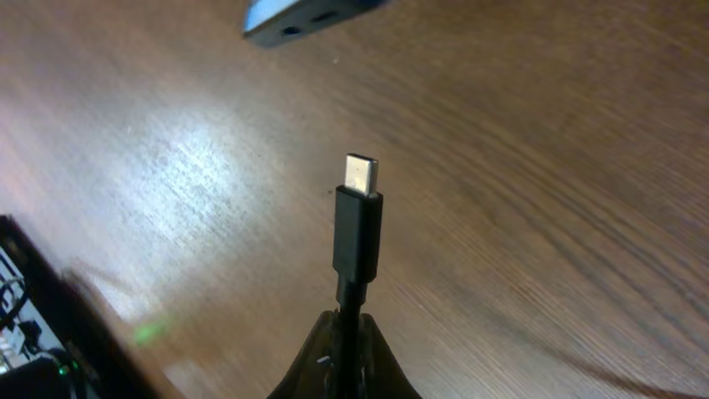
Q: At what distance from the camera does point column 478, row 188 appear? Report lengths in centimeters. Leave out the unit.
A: 19.1
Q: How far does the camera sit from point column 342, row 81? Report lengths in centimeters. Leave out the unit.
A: 21.6
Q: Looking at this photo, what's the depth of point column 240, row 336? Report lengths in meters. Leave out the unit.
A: 0.269
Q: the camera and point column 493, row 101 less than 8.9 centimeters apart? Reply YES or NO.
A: NO
